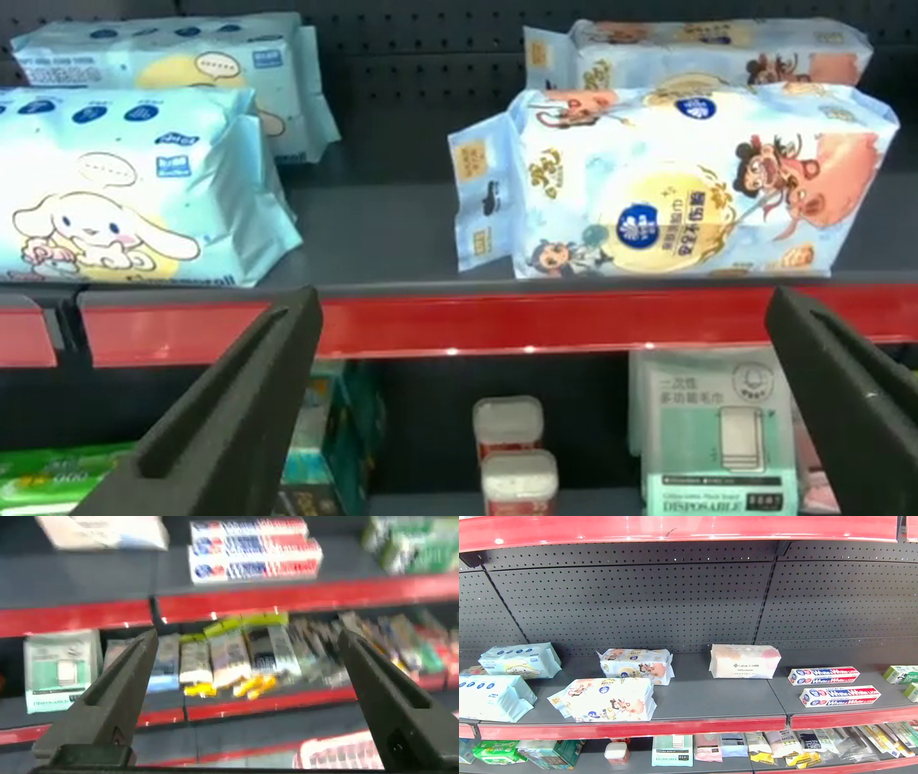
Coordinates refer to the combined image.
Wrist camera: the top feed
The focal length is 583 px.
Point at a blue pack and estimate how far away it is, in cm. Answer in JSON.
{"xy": [105, 187], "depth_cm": 32.9}
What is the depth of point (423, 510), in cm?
69.3
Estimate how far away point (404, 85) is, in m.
0.561
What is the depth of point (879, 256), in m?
0.390
